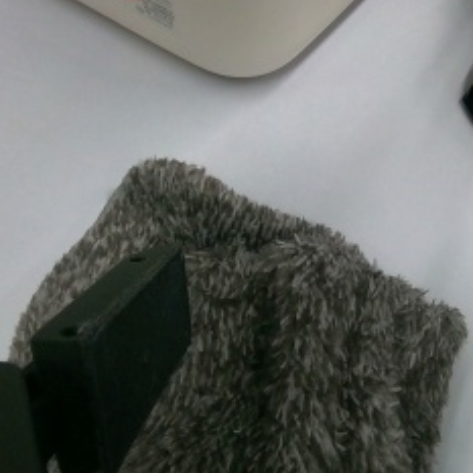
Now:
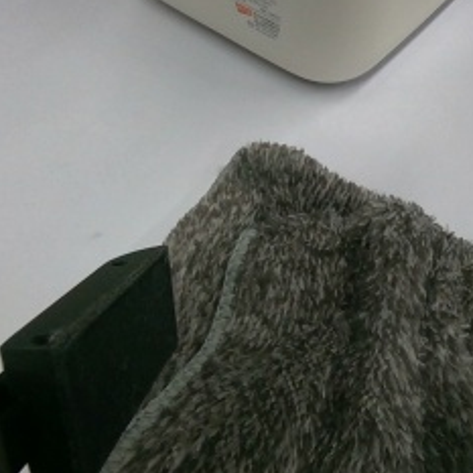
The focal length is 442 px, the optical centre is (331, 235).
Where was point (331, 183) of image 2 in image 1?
[238, 210]
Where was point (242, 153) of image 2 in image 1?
[133, 174]
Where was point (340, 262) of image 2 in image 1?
[248, 312]
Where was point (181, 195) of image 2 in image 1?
[67, 225]
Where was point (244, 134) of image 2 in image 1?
[143, 144]
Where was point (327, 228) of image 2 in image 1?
[231, 270]
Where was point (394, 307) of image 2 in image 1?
[303, 384]
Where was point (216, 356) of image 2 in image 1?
hidden
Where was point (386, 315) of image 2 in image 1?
[293, 395]
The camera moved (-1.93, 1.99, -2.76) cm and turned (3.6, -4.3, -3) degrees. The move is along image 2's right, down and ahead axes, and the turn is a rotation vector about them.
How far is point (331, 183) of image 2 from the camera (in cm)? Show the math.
Match in image 1: (238, 210)
Lens distortion: small
Corrected for the turn = (238, 210) rotated by (-3.6, 4.3, 3) degrees = (273, 234)
Disparity in x = 273 - 331 = -58 px
Pixels from centre = 273 - 331 = -58 px
Depth = (focal length * move right - pixels from centre * move ahead) / disparity = (442 * (-1.93) - (-58) * (-2.76)) / (-58) = (-853.06 - 160.08) / (-58) = -1013.14 / (-58) = 17.5 cm
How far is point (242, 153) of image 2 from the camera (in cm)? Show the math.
Match in image 1: (133, 174)
Lens distortion: small
Corrected for the turn = (133, 174) rotated by (-3.6, 4.3, 3) degrees = (175, 194)
Disparity in x = 175 - 242 = -67 px
Pixels from centre = 175 - 331 = -156 px
Depth = (focal length * move right - pixels from centre * move ahead) / disparity = (442 * (-1.93) - (-156) * (-2.76)) / (-67) = (-853.06 - 430.56) / (-67) = -1283.62 / (-67) = 19.2 cm
